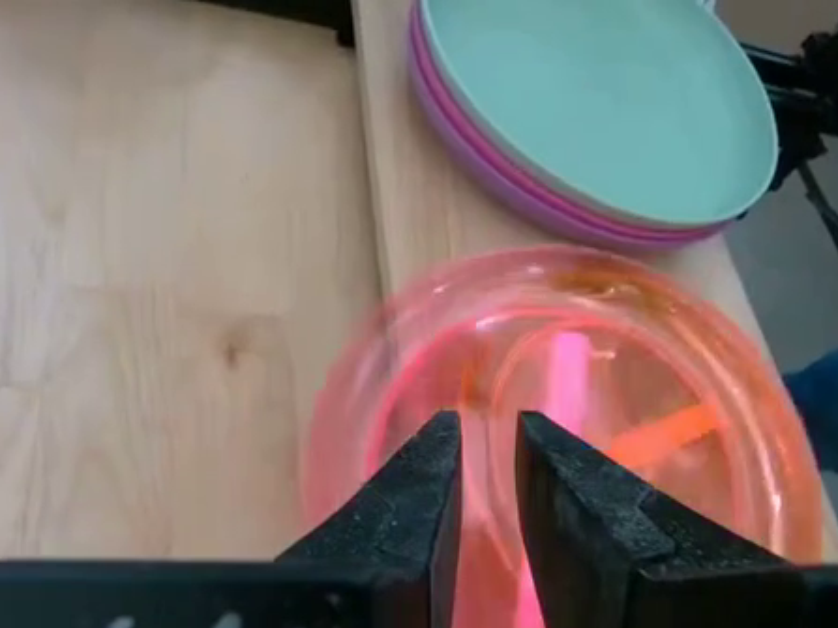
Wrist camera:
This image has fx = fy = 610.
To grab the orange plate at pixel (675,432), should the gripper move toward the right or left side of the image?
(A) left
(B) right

(B)

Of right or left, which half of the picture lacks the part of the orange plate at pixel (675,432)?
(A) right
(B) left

(B)

